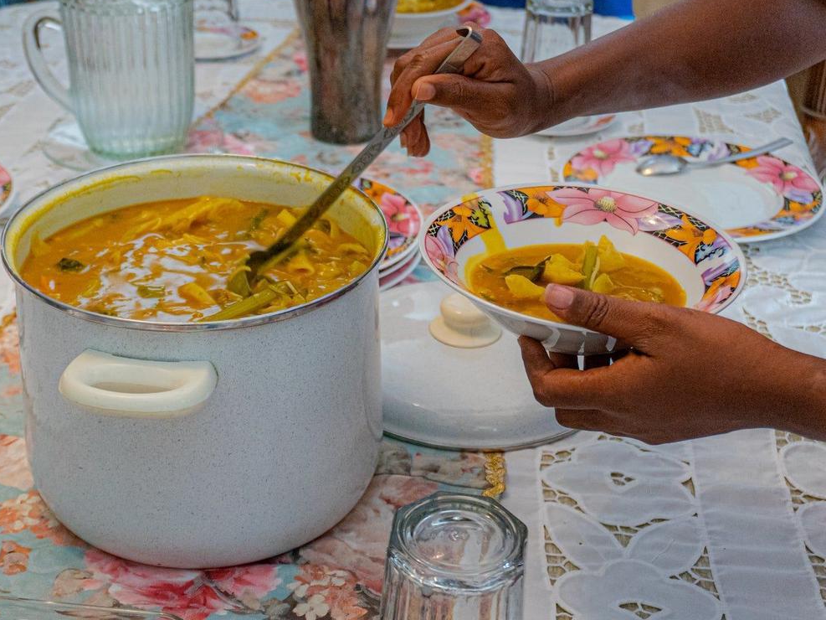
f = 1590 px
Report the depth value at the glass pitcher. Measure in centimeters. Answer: 154.7cm.
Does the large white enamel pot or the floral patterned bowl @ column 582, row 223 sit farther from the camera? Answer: The floral patterned bowl.
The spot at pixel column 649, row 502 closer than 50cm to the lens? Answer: No.
